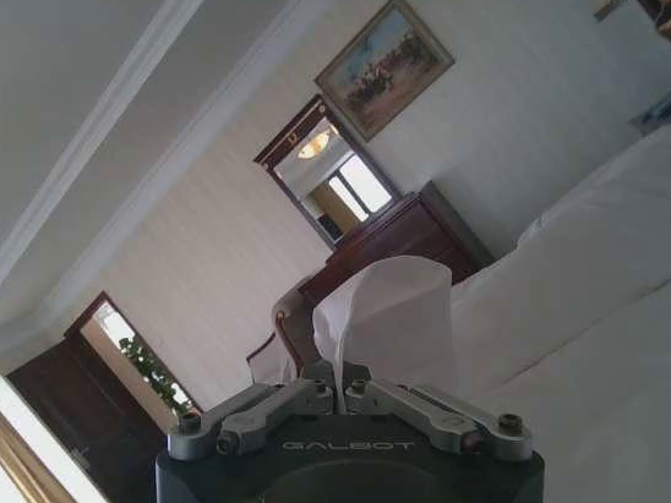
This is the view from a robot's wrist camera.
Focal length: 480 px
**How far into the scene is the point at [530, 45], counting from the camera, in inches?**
about 122.2 in

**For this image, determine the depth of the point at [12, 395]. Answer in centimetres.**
about 460.7 cm

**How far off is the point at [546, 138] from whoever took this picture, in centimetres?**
about 322.9 cm

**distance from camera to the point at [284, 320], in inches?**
about 134.5 in

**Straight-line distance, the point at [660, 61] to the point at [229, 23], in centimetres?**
about 260.9 cm

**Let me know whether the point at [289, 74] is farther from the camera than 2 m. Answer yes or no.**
yes

